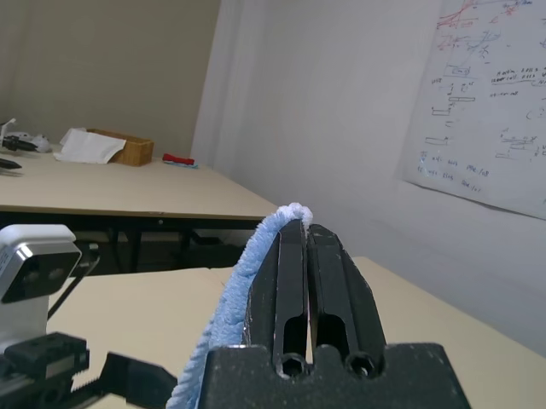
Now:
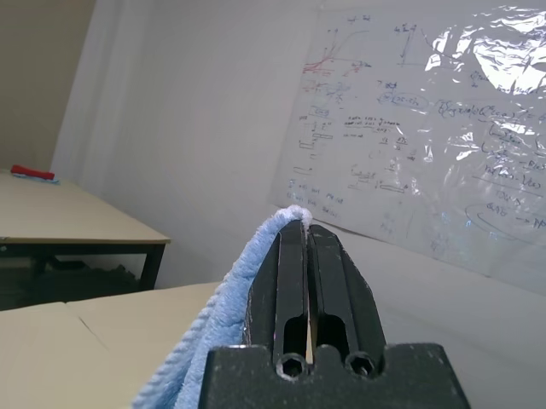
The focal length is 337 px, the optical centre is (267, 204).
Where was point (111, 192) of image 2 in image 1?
[240, 173]
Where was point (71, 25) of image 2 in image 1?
[201, 24]
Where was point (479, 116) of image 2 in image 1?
out of view
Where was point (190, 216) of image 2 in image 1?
[313, 195]
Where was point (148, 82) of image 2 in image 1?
[270, 65]
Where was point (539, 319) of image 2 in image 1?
out of view
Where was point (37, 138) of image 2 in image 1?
[179, 129]
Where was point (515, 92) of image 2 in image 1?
out of view
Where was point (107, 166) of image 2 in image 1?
[235, 150]
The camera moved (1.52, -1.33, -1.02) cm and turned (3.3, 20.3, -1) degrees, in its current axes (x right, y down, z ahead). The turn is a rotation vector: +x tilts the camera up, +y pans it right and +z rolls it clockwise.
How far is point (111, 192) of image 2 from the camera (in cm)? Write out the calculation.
In image 1: (240, 173)
Lens distortion: small
Corrected for the turn = (240, 173) rotated by (-3.3, -20.3, 1) degrees = (112, 189)
Shift in y = 189 - 192 = -3 px, too small to triangulate
Estimated depth ≈ 219.3 cm
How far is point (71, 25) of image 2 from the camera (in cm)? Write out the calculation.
In image 1: (201, 24)
Lens distortion: small
Corrected for the turn = (201, 24) rotated by (-3.3, -20.3, 1) degrees = (70, 22)
Shift in y = 22 - 25 = -3 px, too small to triangulate
Estimated depth ≈ 210.8 cm
